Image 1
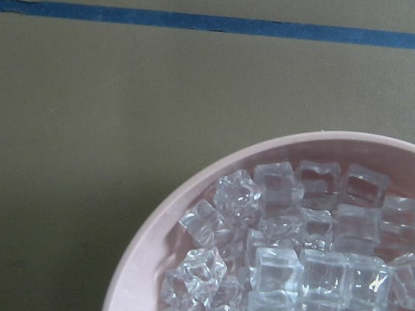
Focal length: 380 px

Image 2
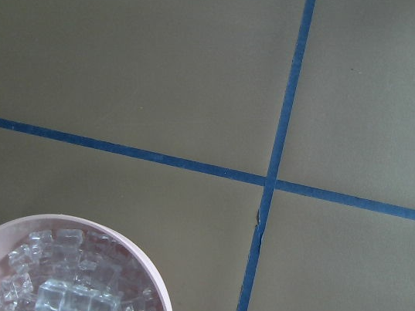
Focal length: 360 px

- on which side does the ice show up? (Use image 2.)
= left
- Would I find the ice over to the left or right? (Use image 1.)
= right
